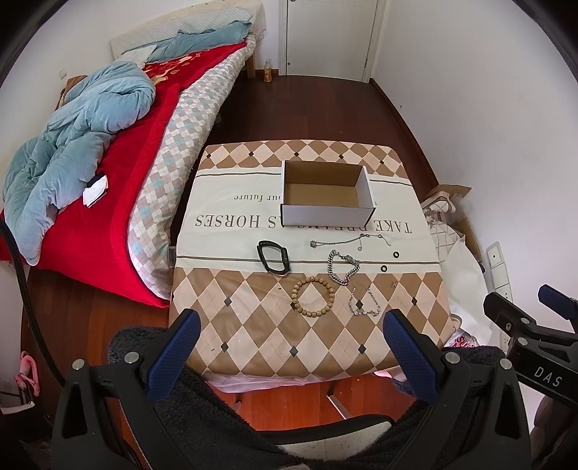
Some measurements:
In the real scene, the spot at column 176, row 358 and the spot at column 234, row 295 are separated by 31 centimetres, point to point.
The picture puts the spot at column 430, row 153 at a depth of 107 centimetres.
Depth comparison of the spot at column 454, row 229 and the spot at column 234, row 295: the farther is the spot at column 454, row 229.
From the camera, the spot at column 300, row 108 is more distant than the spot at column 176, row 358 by 134 centimetres.
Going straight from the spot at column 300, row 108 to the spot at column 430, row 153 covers 96 centimetres.
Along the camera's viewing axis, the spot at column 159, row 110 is 58 centimetres out.
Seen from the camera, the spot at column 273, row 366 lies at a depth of 33 centimetres.
